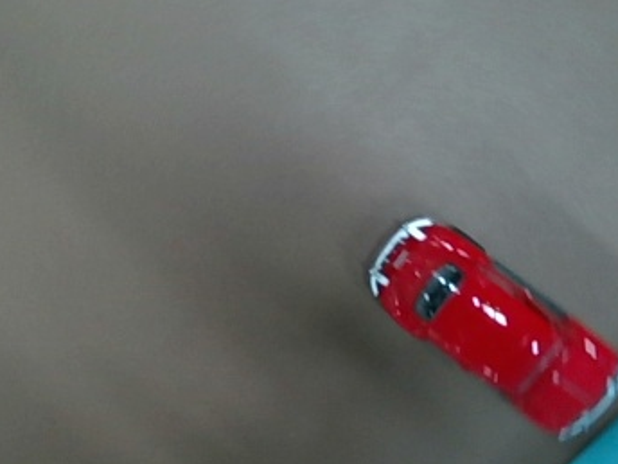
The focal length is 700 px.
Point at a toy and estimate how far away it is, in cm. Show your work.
Pixel: (500, 331)
Edge pixels: (384, 243), (604, 411)
Size in the image = √((604 - 384)² + (411 - 243)²) = 277 px
Real size ≈ 11.5 cm
Distance from the camera = focal length × real size / size in the image = 700 × 11.5 / 277 = 29.1 cm
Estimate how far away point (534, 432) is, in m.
0.316
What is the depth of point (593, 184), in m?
0.290
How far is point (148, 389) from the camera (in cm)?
32.4
